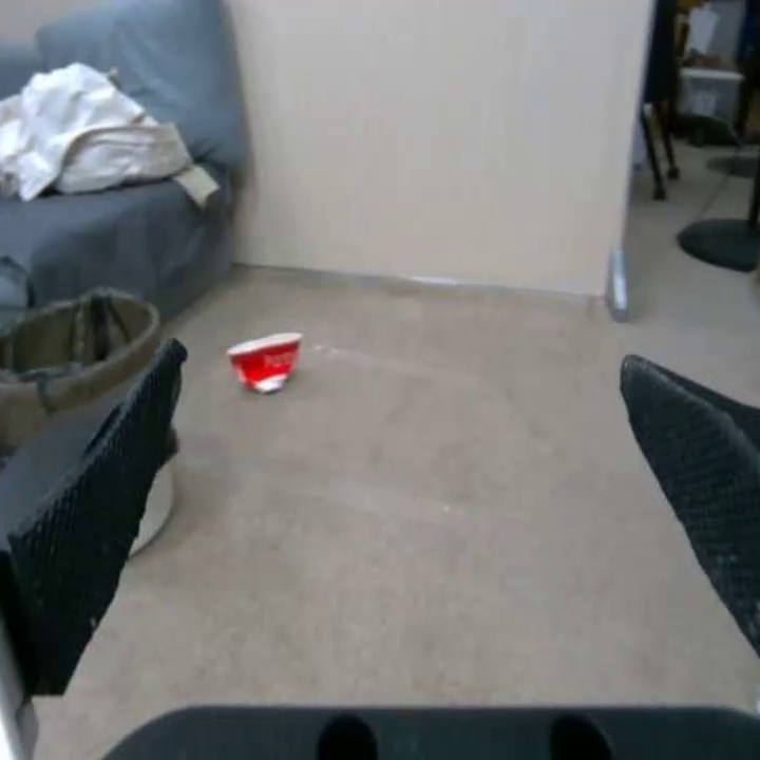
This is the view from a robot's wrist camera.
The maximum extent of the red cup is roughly 13.5 cm.
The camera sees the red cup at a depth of 112.3 cm.
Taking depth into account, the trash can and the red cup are 50.2 cm apart.
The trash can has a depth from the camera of 64.4 cm.
